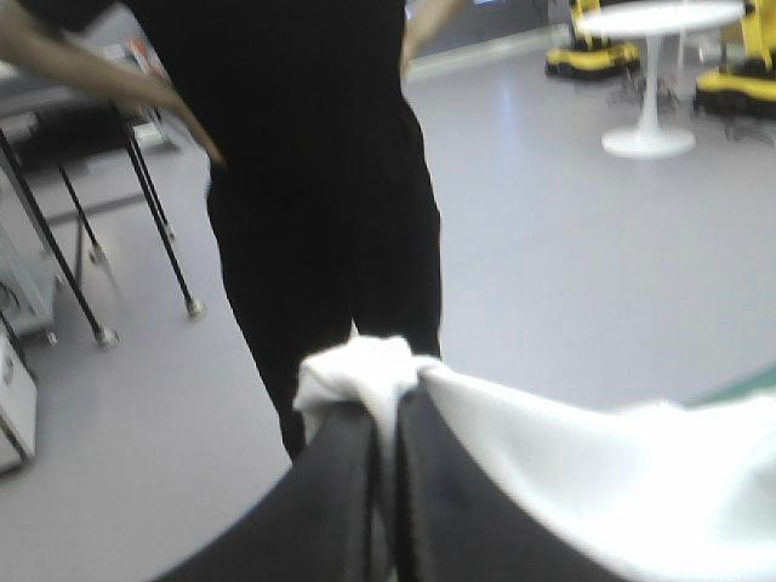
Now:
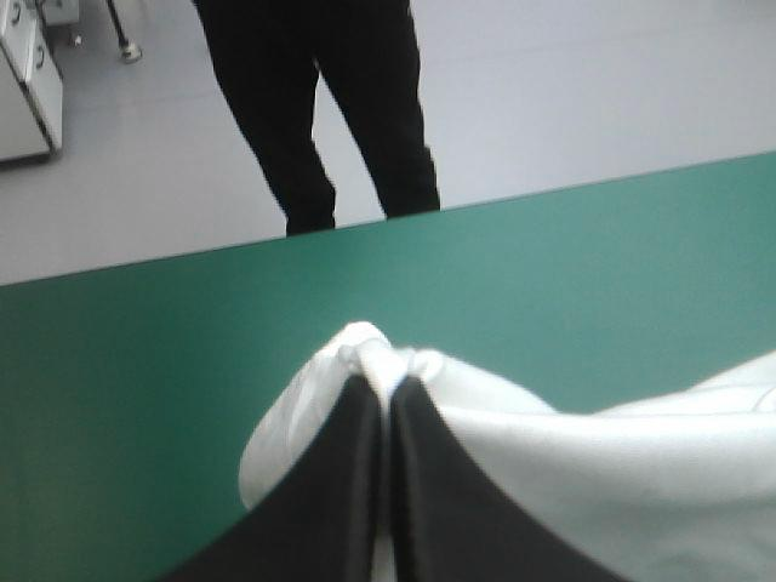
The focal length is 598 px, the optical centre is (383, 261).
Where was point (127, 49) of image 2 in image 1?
[103, 338]
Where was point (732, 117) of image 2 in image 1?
[715, 272]
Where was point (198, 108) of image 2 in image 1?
[178, 380]
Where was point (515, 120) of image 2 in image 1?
[503, 321]
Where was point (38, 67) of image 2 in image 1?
[7, 382]
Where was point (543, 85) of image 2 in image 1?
[519, 280]
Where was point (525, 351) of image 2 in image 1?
out of view
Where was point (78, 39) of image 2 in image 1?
[52, 337]
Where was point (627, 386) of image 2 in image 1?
out of view
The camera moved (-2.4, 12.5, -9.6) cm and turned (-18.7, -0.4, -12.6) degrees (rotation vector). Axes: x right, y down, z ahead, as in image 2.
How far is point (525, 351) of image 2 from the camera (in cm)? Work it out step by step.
Match in image 1: out of view, so can't triangulate
Depth ≈ 59.5 cm
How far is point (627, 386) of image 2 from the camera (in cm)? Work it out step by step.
Match in image 1: out of view, so can't triangulate
Depth ≈ 56.9 cm
